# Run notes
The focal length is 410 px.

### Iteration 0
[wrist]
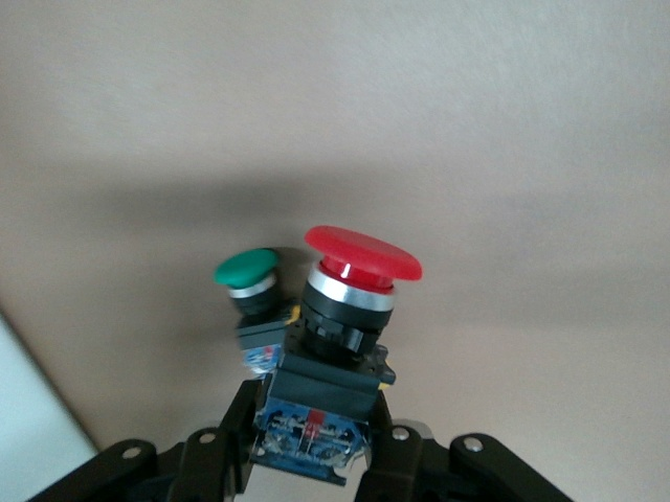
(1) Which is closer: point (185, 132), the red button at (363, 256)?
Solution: the red button at (363, 256)

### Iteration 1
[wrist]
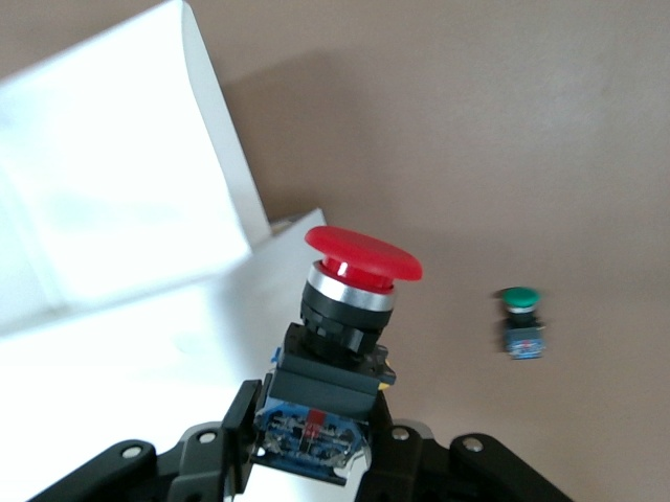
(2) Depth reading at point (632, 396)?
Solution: 48.8 centimetres
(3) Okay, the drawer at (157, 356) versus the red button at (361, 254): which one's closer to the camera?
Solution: the red button
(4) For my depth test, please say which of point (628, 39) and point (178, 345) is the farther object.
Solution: point (628, 39)

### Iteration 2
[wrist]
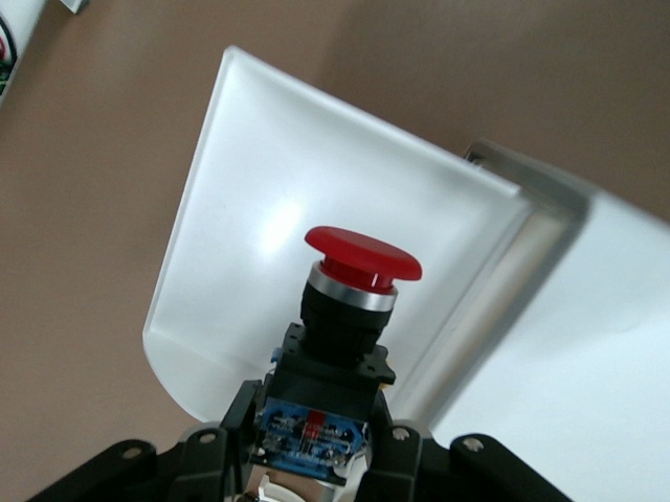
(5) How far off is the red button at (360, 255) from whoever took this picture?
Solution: 12.4 centimetres

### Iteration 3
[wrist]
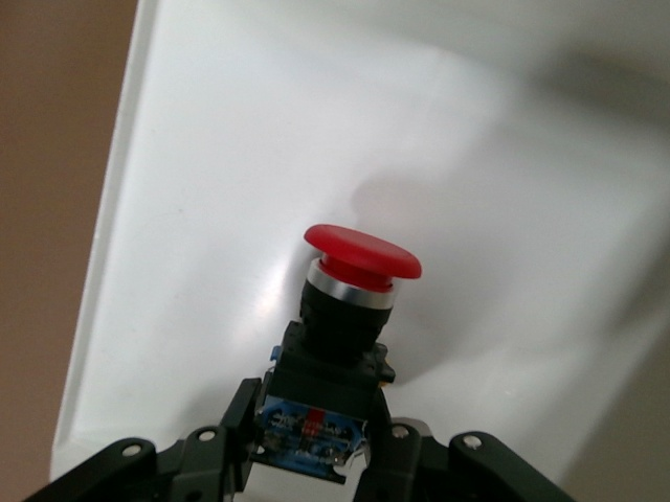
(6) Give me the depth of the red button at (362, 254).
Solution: 12.1 centimetres
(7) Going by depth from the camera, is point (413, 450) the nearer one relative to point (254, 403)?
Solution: yes
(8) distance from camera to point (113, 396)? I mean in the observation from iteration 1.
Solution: 30.3 centimetres
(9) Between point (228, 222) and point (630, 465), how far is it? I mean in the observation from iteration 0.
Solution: 32.8 centimetres
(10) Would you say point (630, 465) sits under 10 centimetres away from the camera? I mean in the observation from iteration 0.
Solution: no
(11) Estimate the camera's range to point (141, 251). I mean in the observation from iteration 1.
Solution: 37.7 centimetres
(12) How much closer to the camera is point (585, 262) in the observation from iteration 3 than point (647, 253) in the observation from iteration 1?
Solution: 29.3 centimetres
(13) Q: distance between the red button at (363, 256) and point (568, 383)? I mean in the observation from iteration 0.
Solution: 22.5 centimetres
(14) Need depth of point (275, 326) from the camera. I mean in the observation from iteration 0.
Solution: 24.4 centimetres
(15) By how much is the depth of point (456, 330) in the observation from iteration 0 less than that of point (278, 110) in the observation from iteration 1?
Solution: 20.6 centimetres
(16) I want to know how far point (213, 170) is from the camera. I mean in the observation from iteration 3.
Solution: 16.8 centimetres
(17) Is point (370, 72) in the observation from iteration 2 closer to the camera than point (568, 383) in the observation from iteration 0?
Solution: no
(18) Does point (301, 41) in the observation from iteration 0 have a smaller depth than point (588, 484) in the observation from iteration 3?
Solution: no
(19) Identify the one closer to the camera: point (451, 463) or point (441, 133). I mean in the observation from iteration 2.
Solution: point (451, 463)
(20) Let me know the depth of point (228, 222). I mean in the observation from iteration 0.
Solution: 25.7 centimetres
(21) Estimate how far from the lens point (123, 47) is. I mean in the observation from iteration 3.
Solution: 30.4 centimetres
